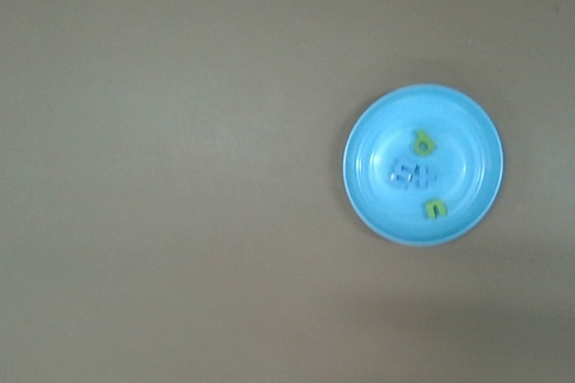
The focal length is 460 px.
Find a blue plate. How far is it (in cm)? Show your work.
Pixel: (422, 160)
Opposite edges: (343, 165), (502, 165)
Span in pixels = 502 - 343 = 159 px
Physical span ≈ 19.8 cm
Distance from the camera = focal length * physical span / span in pixels = 460 * 19.8 / 159 = 57.3 cm
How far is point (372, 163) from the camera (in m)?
0.597
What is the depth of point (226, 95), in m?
0.608
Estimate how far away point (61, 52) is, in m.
0.619
